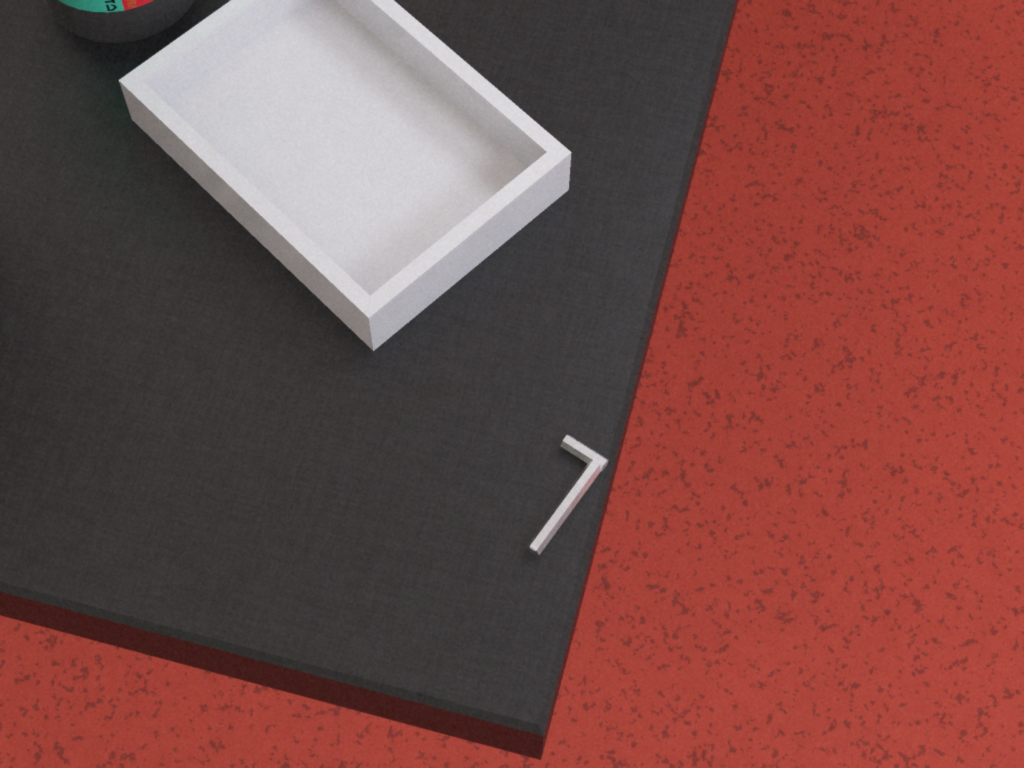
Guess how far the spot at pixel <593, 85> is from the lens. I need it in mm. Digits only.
516
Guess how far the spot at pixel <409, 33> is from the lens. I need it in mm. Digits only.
499
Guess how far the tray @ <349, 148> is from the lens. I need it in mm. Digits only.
501
